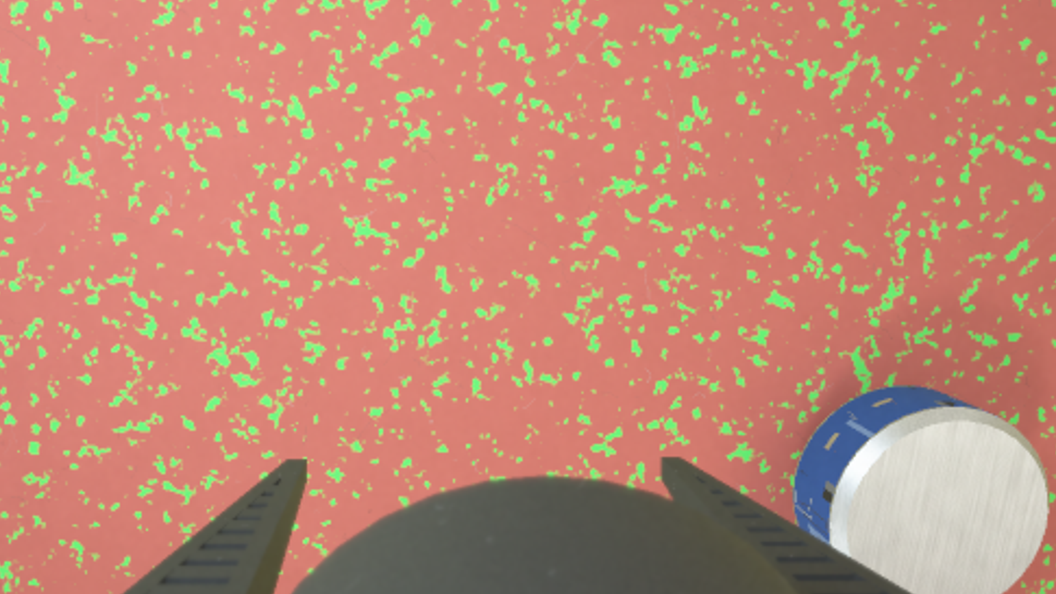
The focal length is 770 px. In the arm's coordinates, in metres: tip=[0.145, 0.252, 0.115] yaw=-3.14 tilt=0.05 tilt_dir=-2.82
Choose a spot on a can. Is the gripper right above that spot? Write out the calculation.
Can: at (924, 495)
Spot straight below the gripper: (442, 328)
Gap right in the image ~ 0.176 m
Gap up in the image ~ -0.056 m
Image right, in the arm's axes = (cos(yaw), sin(yaw)) = (cos(-3.14), sin(-3.14)) = (-1.000, -0.002)
Image up, in the arm's axes = (-sin(yaw), cos(yaw)) = (0.002, -1.000)
Move = gap right * image right + gap up * image up = 0.176 * (-1.000, -0.002) + (-0.056) * (0.002, -1.000) = (-0.176, 0.056) m
New position = tip + move = (0.145, 0.252) + (-0.176, 0.056) = (-0.031, 0.308) m
Length of the move = sqrt((-0.176)**2 + 0.056**2) = 0.185 m
Lined up (within 0.02 m)? 0.185 >= 0.02, so no
